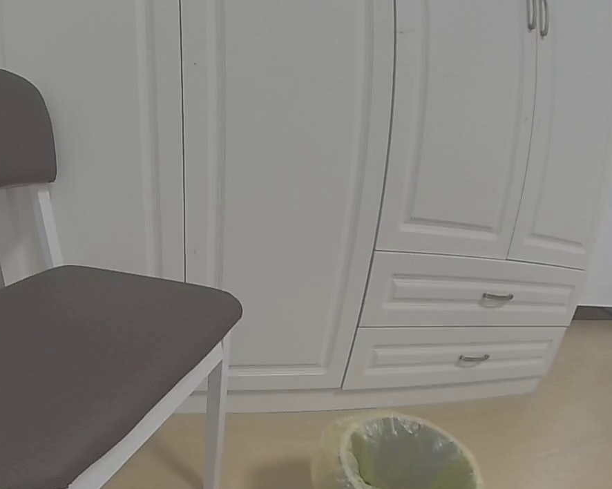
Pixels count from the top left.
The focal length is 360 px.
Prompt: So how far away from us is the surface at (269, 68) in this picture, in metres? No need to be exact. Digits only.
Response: 0.65

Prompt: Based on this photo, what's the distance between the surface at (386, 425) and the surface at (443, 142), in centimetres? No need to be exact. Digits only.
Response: 57

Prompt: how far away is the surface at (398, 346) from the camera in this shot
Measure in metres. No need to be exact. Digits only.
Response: 0.92

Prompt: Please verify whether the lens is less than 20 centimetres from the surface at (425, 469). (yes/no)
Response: No

